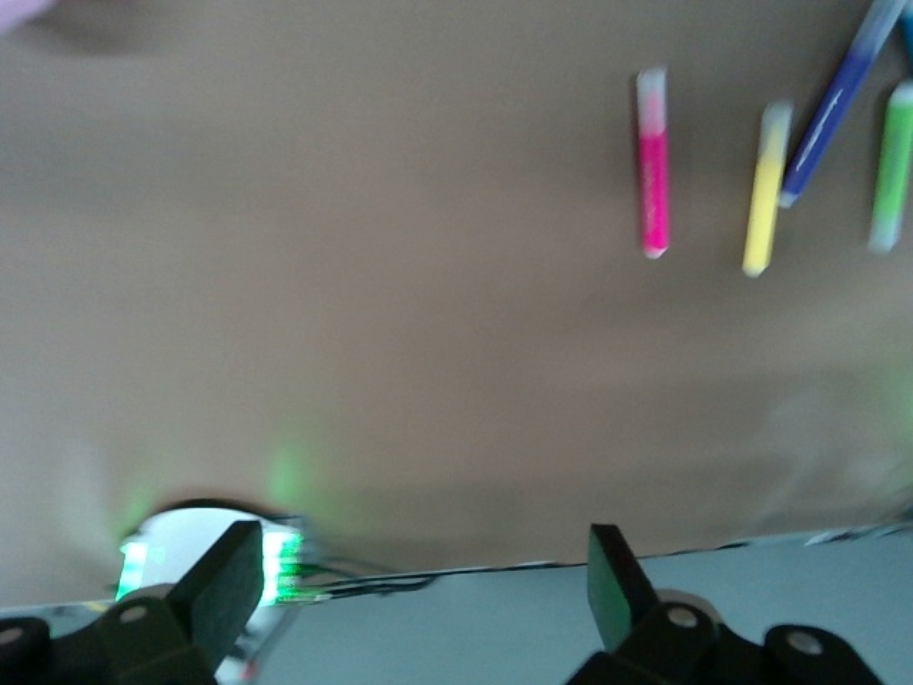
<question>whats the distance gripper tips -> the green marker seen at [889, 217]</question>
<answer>Close to 0.422 meters.</answer>
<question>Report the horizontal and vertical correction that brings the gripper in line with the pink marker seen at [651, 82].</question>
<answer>Approximately 0.118 meters to the right and 0.199 meters up.</answer>
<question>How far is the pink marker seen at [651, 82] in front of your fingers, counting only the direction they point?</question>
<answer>That'd be 0.165 meters.</answer>
